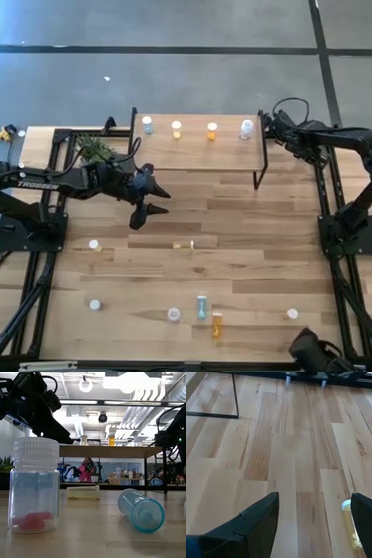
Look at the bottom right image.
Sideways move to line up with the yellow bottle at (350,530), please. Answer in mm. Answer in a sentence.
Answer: To line the gripper up with the yellow bottle at (350,530), it needs to move 56 millimetres to the right.
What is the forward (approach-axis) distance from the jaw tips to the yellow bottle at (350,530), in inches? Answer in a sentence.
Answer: Projected onto the approach axis, the distance from the fingertips to the yellow bottle at (350,530) comes to 4.1 inches.
